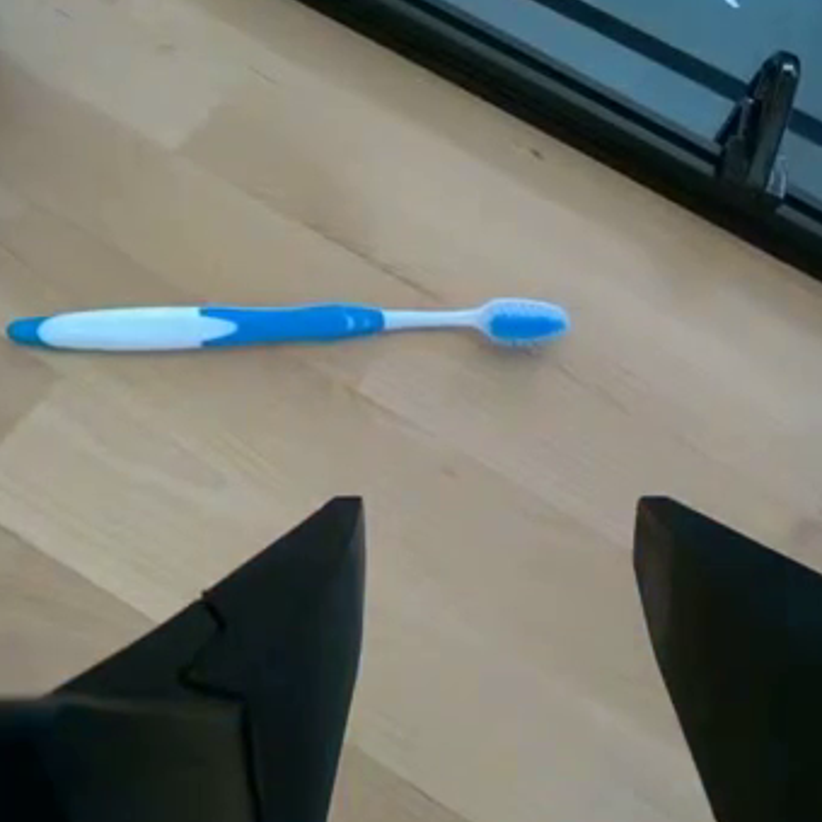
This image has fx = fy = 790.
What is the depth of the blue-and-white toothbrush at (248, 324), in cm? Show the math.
Physical size ≈ 18.0 cm
Opposite edges: (8, 328), (566, 320)
Size in pixels = √((566 − 8)² + (328 − 320)²) = 558 px
Distance from the camera = focal length × physical size / size in pixels = 790 × 18.0 / 558 = 25.5 cm
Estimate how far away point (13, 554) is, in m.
0.220
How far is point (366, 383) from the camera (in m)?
0.262
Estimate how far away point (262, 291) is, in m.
0.271
